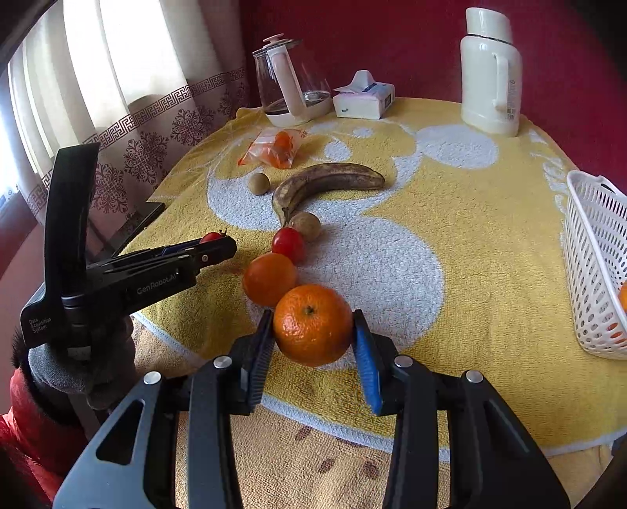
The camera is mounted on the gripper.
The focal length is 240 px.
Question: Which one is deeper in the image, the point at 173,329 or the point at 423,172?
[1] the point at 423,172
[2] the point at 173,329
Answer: 1

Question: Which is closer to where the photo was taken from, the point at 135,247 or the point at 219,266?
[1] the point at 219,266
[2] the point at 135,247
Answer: 1

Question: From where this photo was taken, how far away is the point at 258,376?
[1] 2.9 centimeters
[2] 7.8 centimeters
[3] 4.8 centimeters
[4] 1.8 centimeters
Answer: 2

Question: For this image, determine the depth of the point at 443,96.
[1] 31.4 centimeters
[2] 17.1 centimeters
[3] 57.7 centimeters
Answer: 3

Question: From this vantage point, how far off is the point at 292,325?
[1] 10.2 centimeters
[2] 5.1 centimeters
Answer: 1

